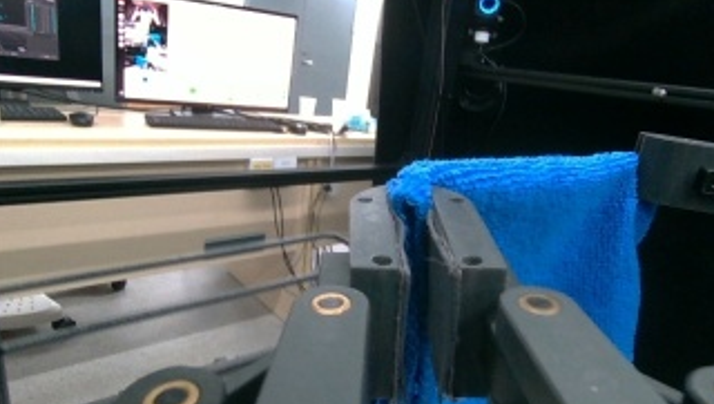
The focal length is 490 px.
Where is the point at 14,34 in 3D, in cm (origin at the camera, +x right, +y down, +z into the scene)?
(-97.3, -47.6, 136.5)

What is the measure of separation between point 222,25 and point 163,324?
1078 millimetres

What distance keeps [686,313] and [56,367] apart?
1729 millimetres

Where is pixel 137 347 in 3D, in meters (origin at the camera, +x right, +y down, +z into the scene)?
(-0.727, 0.480, 1.598)

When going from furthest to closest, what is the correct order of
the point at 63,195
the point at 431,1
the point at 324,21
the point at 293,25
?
the point at 324,21 > the point at 293,25 > the point at 431,1 > the point at 63,195

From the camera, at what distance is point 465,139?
154.5cm

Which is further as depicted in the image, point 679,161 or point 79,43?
point 79,43

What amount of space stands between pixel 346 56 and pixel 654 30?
4334 mm

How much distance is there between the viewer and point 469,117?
1520 mm

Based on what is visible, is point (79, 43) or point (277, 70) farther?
point (277, 70)

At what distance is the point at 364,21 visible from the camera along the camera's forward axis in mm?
5091

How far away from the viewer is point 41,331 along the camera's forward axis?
160.1 centimetres

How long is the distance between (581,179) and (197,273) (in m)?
2.144

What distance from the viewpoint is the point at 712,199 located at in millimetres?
171

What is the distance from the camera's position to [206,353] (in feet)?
5.275

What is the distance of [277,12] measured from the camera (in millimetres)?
1763

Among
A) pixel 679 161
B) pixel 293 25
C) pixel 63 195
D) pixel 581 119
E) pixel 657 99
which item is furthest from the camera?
pixel 293 25

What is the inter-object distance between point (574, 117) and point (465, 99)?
1.104 feet

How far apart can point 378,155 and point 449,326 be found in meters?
1.414

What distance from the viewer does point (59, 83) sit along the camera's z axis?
1.464m

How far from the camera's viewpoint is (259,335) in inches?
68.75

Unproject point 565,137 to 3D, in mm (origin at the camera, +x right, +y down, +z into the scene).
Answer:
(573, -178, 1325)

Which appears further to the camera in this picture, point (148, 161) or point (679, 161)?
point (148, 161)
